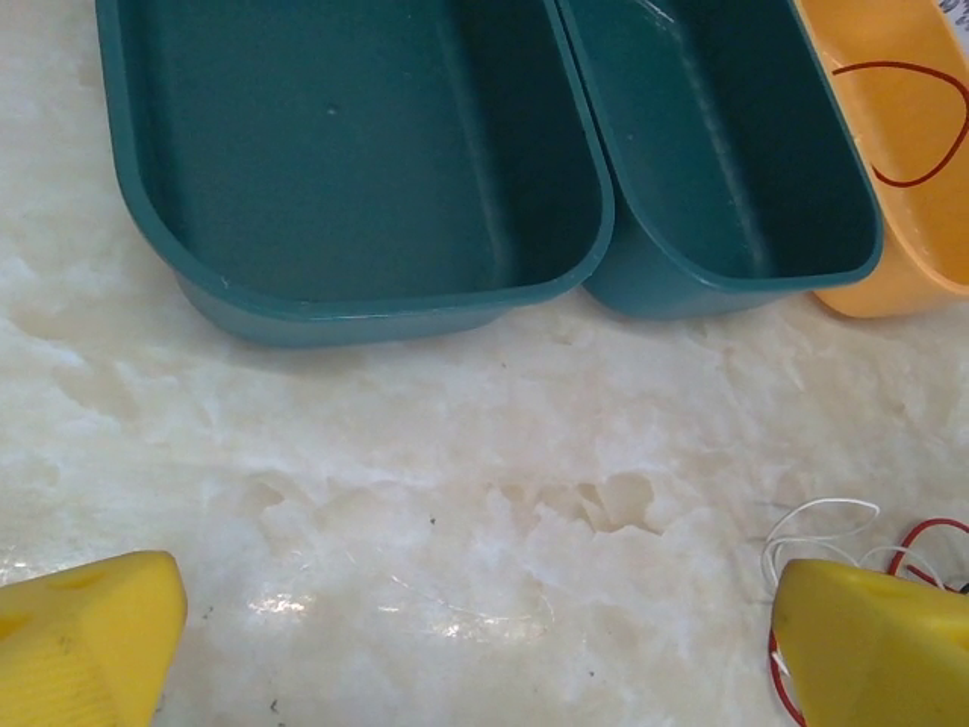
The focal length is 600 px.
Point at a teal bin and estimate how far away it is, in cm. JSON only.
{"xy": [348, 170], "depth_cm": 25.7}
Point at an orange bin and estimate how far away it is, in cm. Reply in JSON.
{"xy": [894, 59], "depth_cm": 42.3}
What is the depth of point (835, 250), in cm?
30.3
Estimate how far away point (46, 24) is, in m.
0.23
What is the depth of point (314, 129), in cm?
25.6
